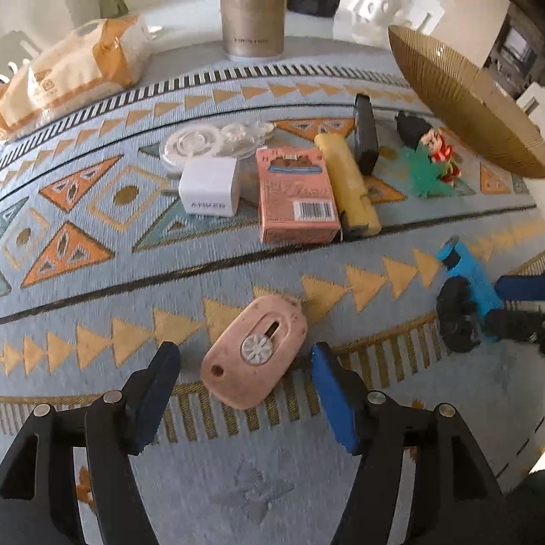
**Question:** Please state whether the pink toy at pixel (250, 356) is down or up from the white block at pixel (208, 190) in the image frame.
A) up
B) down
**Answer:** B

**Question:** Hey, can you tell me if the pink toy is narrower than 0.018 m?
A) Yes
B) No
**Answer:** B

